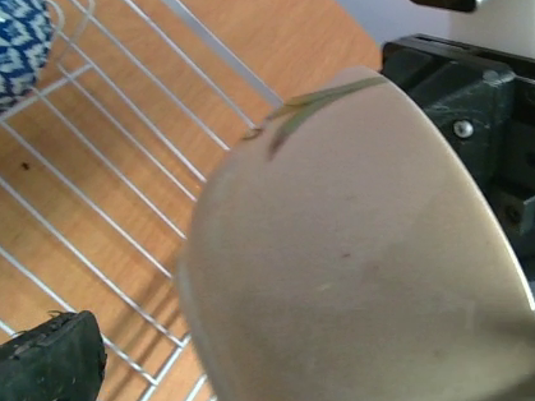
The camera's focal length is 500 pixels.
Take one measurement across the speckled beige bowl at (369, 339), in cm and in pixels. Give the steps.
Actual span ≈ 6.8 cm
Opposite edges: (207, 370), (505, 238)
Apparent span = sqrt((505 - 207)^2 + (370 - 238)^2) = 326 px
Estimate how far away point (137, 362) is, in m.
0.325
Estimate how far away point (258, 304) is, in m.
0.099
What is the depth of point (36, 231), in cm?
32.0
